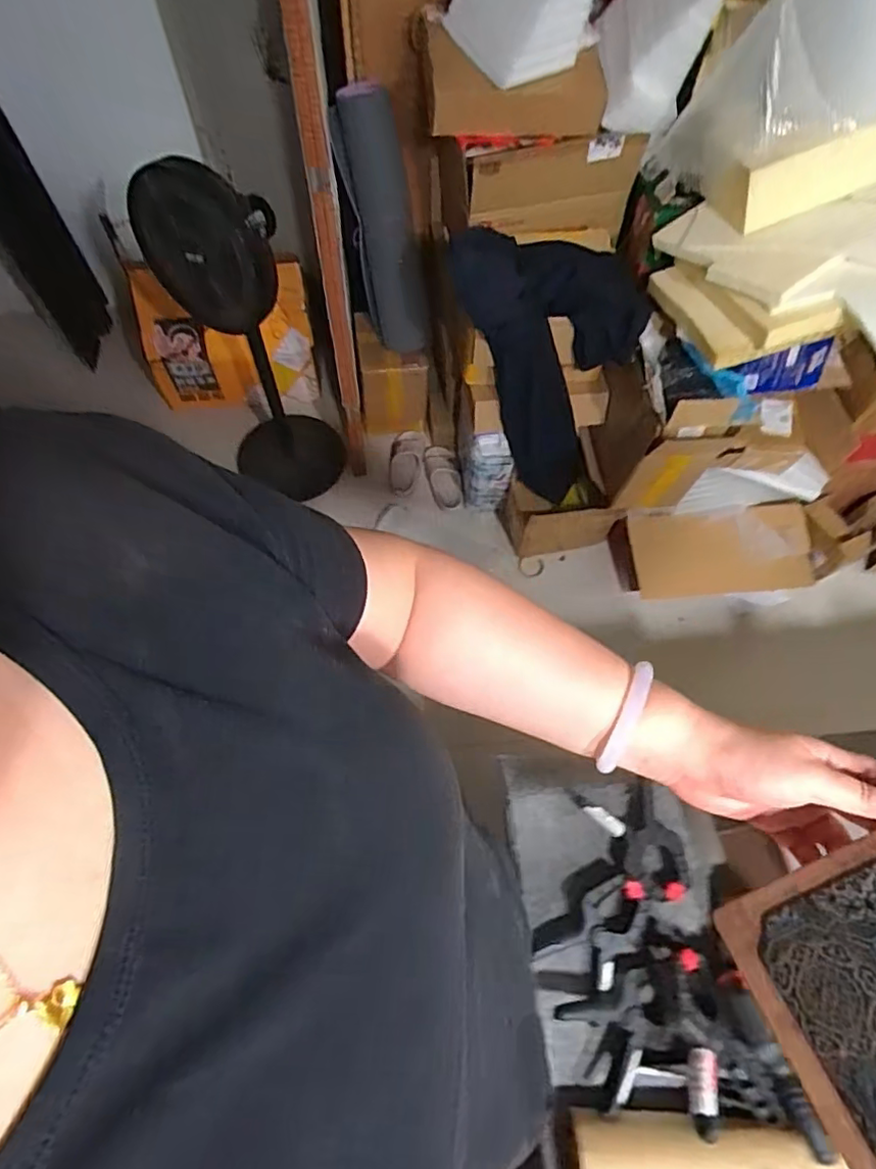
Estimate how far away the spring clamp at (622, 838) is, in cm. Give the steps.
Endpoints: (567, 792), (682, 896)
Physical span ≈ 20.5 cm
Apparent span = sqrt((682 - 567)^2 + (896 - 792)^2) = 155 px
Focal length ≈ 610 px
Depth = focal length * physical span / apparent span = 610 * 20.5 / 155 = 80.7 cm
